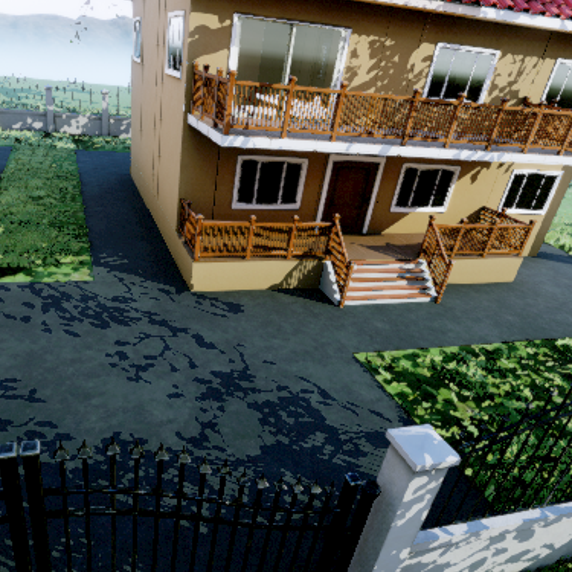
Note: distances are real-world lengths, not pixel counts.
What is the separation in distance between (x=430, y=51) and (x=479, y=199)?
4.97 meters

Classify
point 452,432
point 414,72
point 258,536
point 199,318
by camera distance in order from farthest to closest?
point 414,72
point 199,318
point 452,432
point 258,536

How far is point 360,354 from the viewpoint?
10.5 metres

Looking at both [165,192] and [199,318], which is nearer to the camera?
[199,318]

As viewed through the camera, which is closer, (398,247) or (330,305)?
(330,305)

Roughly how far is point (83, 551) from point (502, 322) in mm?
11276

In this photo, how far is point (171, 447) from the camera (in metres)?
6.94

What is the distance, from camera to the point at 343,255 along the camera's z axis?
12263 mm

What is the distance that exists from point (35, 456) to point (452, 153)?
11.1 metres

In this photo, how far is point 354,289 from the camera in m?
12.8

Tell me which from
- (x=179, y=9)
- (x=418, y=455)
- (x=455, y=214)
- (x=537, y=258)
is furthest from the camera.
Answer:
(x=537, y=258)

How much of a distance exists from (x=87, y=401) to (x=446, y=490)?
223 inches

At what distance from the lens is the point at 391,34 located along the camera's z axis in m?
13.3

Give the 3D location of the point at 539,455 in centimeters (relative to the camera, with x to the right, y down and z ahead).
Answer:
(407, 283, 853)

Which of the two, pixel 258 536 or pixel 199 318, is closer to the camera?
pixel 258 536

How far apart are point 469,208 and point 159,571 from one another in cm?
1469

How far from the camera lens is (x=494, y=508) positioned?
714 centimetres

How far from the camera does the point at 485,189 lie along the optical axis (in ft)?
54.8

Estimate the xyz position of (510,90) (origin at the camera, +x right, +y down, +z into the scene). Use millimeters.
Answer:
(6099, -5361, 15423)

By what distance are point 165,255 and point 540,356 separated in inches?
374

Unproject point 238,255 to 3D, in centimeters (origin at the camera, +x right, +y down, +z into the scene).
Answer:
(-126, -72, 1231)

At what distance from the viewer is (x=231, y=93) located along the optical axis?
30.7 feet

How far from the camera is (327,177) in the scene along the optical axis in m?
14.2
